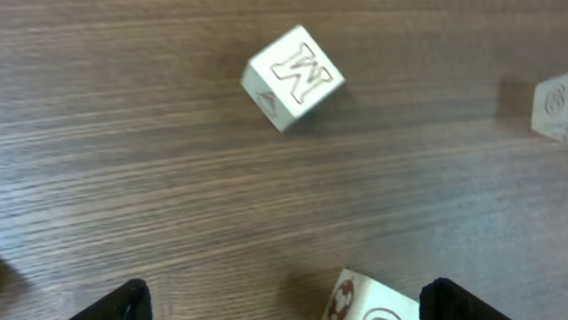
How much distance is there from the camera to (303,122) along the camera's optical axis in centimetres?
19.2

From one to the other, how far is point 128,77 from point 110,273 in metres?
0.086

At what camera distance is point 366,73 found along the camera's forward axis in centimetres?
20.3

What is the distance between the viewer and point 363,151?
19.6 cm

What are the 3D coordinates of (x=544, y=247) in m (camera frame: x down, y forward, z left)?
(0.049, 0.213, -0.146)

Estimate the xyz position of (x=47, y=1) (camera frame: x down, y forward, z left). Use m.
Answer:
(-0.070, 0.173, 0.104)

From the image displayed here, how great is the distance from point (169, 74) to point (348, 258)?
0.396 ft

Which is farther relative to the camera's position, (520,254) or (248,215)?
(520,254)

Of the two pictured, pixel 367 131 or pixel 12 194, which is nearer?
pixel 12 194

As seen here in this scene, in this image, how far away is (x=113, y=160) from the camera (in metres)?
0.170

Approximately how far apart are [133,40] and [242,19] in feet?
0.171

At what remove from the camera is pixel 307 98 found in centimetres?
16.2

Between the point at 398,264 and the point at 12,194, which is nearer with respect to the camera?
the point at 12,194

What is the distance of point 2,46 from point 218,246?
4.94 inches

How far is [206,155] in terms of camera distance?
0.179 m

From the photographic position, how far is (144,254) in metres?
0.168

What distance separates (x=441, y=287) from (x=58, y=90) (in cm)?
16.7

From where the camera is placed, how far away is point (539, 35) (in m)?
0.234

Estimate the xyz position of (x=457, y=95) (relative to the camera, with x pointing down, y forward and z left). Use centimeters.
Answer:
(-3.6, 21.4, -9.6)

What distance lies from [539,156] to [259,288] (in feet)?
0.579

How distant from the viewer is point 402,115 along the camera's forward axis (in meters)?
0.204
